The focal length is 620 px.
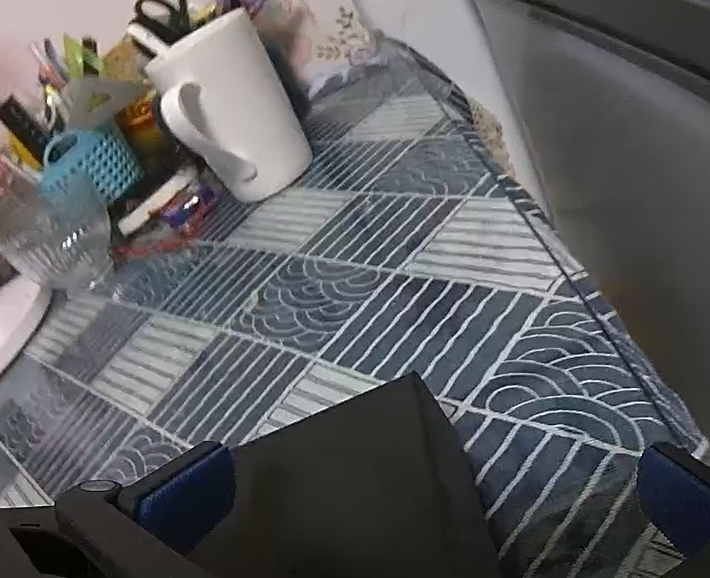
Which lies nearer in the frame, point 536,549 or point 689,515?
point 689,515

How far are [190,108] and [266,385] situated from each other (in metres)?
0.20

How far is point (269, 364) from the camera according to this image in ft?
0.95

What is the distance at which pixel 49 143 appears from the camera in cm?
49.9

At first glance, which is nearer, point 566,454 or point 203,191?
point 566,454

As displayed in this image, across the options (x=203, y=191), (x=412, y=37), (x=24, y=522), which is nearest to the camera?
(x=24, y=522)

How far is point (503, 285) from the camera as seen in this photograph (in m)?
0.25

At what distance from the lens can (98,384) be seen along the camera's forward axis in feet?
1.18

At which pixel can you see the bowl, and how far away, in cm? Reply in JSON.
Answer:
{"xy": [56, 241], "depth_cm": 49.6}

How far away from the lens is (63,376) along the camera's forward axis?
0.39 m

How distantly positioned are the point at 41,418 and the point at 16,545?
0.34 metres

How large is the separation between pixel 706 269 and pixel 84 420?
39.8 cm

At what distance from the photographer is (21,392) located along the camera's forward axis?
412 millimetres

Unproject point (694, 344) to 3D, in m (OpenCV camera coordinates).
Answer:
(0.267, 0.044, 0.445)

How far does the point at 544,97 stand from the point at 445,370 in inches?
16.56

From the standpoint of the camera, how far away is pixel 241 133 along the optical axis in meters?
0.41

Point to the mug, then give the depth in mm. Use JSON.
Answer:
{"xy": [231, 107], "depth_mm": 395}

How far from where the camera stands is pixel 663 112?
0.33m

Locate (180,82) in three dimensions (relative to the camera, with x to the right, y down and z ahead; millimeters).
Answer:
(-116, -133, 384)
